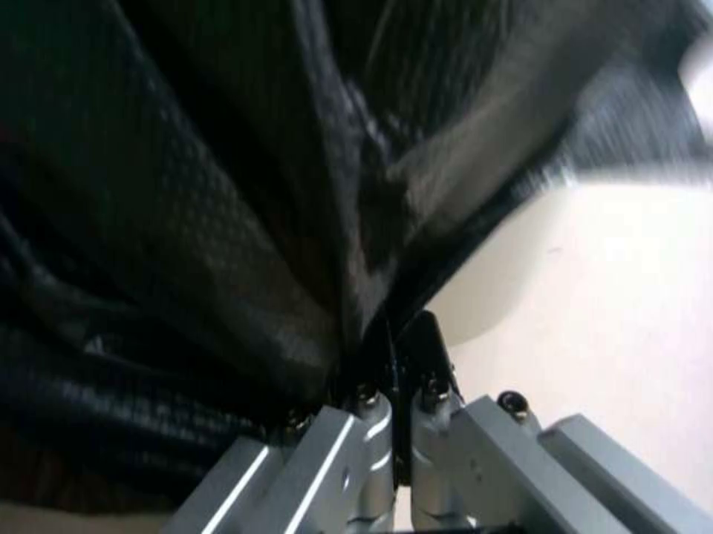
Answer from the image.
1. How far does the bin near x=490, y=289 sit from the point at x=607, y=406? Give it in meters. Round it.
around 0.14 meters
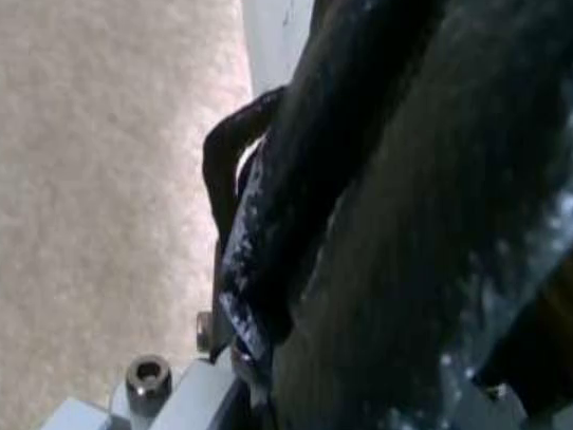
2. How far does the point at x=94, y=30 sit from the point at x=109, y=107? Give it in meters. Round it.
around 0.05 meters
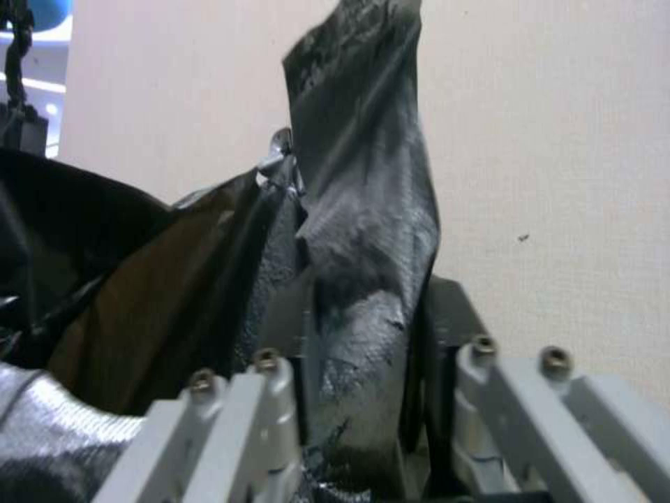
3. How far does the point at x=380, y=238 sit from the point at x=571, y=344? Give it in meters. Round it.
around 0.13 meters
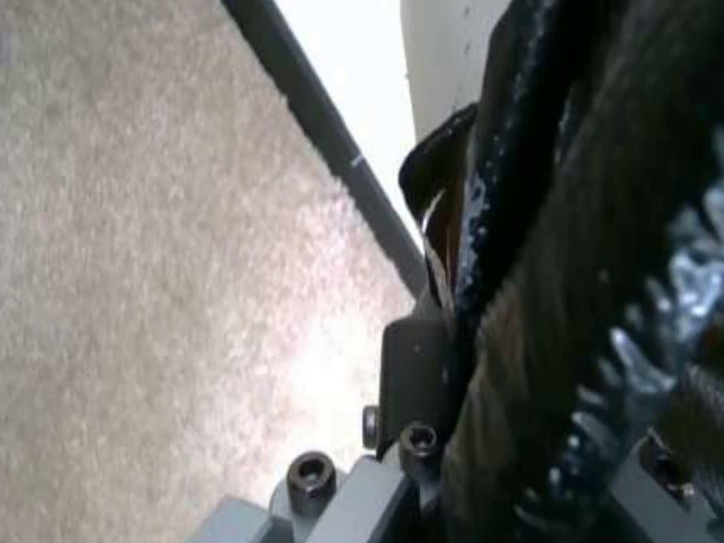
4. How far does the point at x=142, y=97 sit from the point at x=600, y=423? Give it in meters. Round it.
around 0.48 meters
